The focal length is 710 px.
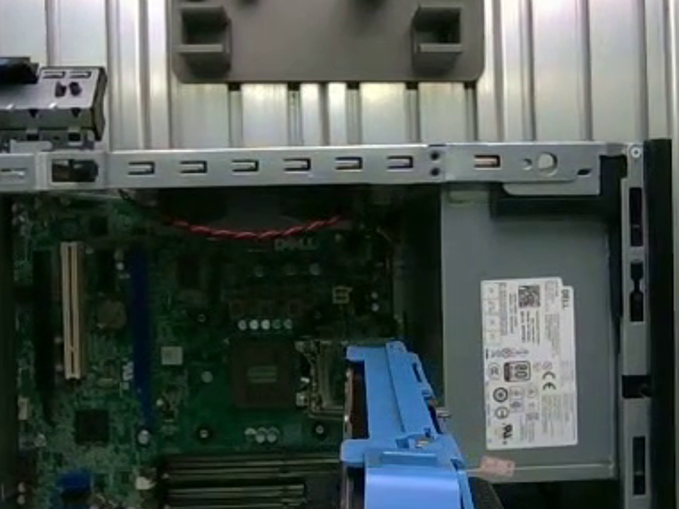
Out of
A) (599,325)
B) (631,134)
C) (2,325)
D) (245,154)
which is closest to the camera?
(245,154)

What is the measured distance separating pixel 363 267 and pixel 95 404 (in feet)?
0.64

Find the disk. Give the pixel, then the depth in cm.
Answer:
(392, 422), 17.3 cm

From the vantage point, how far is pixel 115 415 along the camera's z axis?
460 millimetres

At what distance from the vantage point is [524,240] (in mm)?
319

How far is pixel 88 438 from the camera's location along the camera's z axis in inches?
18.07

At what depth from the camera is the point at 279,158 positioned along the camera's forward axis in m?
0.30

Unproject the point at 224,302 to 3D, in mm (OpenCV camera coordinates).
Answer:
(-74, 31, 459)

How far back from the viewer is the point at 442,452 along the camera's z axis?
0.15 metres

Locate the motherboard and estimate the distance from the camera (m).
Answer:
(215,334), 0.459 m

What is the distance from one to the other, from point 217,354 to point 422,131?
0.20 meters

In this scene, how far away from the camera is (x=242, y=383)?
1.509 feet

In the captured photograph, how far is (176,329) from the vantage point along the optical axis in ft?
1.50

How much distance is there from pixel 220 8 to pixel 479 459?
0.973ft

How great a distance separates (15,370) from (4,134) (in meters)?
0.18

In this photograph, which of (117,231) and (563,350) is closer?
(563,350)

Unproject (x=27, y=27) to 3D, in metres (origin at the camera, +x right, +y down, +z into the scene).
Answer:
(-0.206, -0.150, 0.466)

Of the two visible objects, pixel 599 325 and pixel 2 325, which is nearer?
pixel 599 325

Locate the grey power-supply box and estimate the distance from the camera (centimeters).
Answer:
(529,334), 32.1 centimeters

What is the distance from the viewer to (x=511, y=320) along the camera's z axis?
32.1cm
